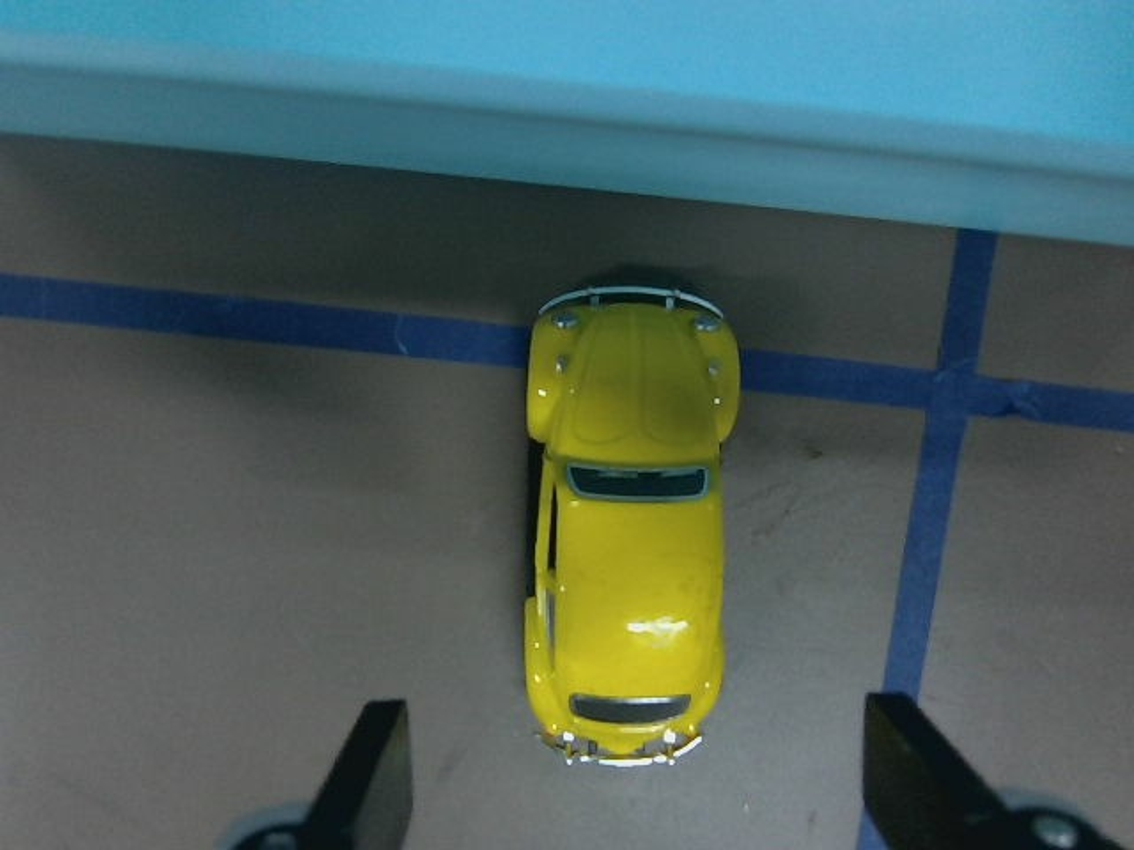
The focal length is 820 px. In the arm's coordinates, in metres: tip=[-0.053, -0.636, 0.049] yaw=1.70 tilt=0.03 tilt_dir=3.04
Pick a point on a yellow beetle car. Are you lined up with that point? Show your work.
Yellow beetle car: at (631, 363)
Going straight down, the gripper lands at: (627, 697)
Offset right in the picture ≈ 0.003 m
Offset up in the picture ≈ 0.071 m
Picture right, in the arm's axes = (cos(yaw), sin(yaw)) = (cos(1.70), sin(1.70)) = (-0.129, 0.992)
Picture up, in the arm's axes = (-sin(yaw), cos(yaw)) = (-0.992, -0.129)
Move = offset right × picture right + offset up × picture up = 0.003 × (-0.129, 0.992) + 0.071 × (-0.992, -0.129) = (-0.071, -0.006) m
Target = tip + move = (-0.053, -0.636) + (-0.071, -0.006) = (-0.124, -0.642) m
Distance to move = √((-0.071)² + (-0.006)²) = 0.071 m
Lined up (within 0.02 m)? 0.071 ≥ 0.02, so no
